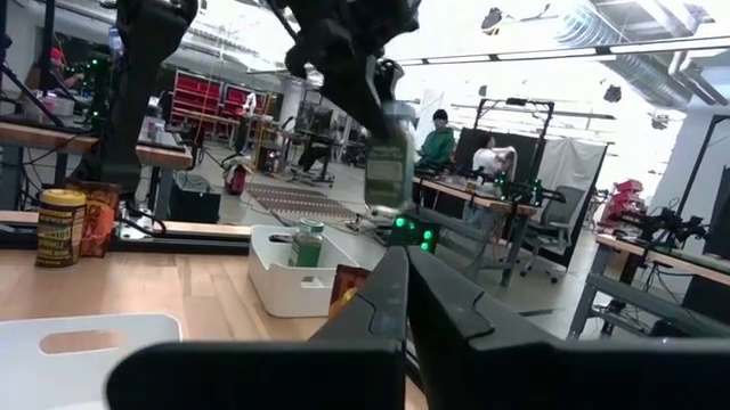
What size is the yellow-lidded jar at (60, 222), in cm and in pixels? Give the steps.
Physical size ≈ 11.3 cm
Edge pixels: (57, 267), (64, 189)
Apparent size = √((64 - 57)² + (267 - 189)²) = 78 px
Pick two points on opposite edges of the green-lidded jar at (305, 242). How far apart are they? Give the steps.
Physical size ≈ 5.4 cm
Edge pixels: (292, 240), (321, 246)
Apparent size = √((321 - 292)² + (246 - 240)²) = 30 px
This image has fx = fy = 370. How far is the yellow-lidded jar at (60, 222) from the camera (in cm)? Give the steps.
Depth = focal length × physical size / apparent size = 370 × 11.3 / 78 = 53.6 cm
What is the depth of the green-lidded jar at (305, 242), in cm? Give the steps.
Depth = focal length × physical size / apparent size = 370 × 5.4 / 30 = 66.6 cm
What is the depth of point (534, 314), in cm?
315.5
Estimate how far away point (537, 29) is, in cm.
426.2
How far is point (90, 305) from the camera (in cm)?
45.9
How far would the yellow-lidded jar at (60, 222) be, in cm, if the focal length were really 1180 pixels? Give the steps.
Depth = focal length × physical size / apparent size = 1180 × 11.3 / 78 = 170.9 cm
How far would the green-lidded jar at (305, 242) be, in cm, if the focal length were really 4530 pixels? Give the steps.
Depth = focal length × physical size / apparent size = 4530 × 5.4 / 30 = 815.4 cm
